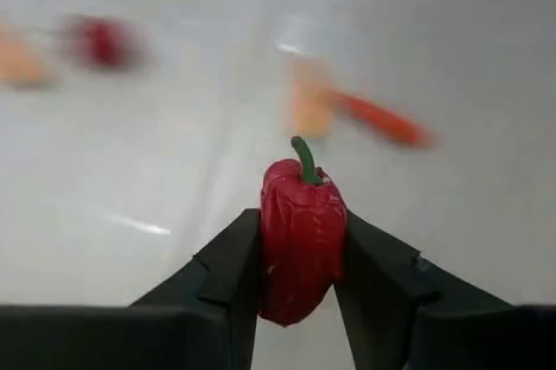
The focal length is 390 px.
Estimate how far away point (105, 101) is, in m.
0.24
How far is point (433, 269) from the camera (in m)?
0.07
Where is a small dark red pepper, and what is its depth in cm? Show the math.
Position in the image: (301, 233)
Edge pixels: (261, 231), (345, 231)
Apparent span = 345 − 261 = 84 px
Real span ≈ 2.0 cm
Depth = focal length × real span ÷ apparent span = 390 × 2.0 ÷ 84 = 9.3 cm
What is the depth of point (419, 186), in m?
0.22
